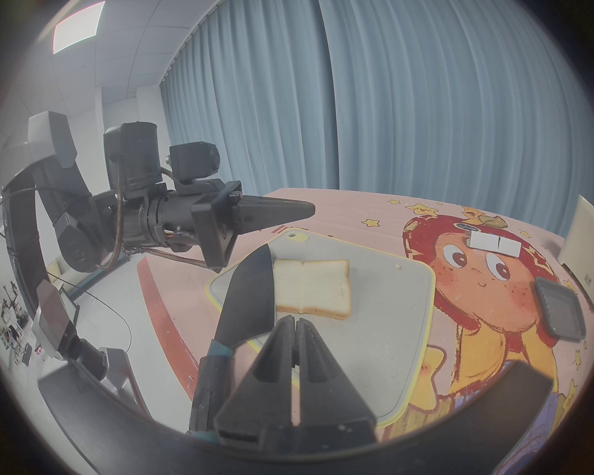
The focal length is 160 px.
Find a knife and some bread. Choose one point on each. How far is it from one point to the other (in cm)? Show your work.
Knife: at (248, 312), depth ≈ 15.1 cm
Bread: at (314, 287), depth ≈ 17.0 cm
Difference in the image plane ≈ 7.2 cm
Depth difference = 17.0 - 15.1 = 1.9 cm
Straight-line distance = √(difference in the image plane² + depth difference²) = √(7.2² + 1.9²) = 7.4 cm
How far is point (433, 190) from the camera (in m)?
0.72
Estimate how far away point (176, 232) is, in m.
0.11
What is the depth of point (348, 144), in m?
0.85
